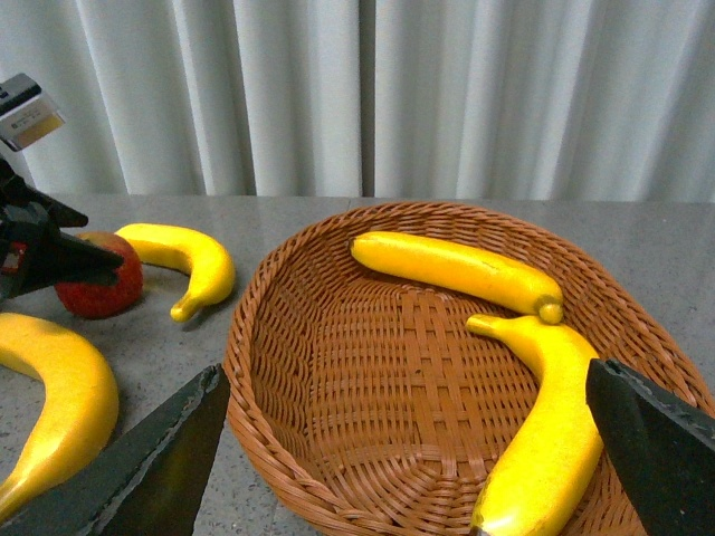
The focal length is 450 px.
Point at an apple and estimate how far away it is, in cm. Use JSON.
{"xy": [87, 300], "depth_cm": 36.8}
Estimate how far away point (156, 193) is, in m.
0.650
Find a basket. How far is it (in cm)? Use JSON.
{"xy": [375, 413], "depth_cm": 27.7}
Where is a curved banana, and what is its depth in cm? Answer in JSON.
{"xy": [73, 429], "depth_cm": 23.8}
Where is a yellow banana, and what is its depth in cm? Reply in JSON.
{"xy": [477, 273], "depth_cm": 35.8}
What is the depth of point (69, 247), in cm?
30.7
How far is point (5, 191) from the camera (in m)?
0.275
